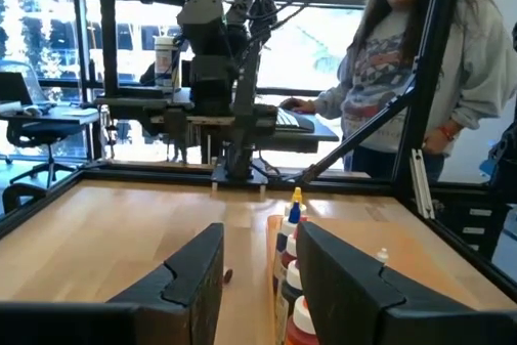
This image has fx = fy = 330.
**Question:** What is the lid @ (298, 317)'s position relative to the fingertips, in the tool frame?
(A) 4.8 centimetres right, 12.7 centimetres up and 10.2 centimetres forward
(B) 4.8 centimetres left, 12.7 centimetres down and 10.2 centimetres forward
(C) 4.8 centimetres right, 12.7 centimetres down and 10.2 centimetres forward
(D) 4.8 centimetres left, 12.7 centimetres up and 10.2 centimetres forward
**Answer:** C

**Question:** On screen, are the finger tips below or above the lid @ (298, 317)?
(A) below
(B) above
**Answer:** B

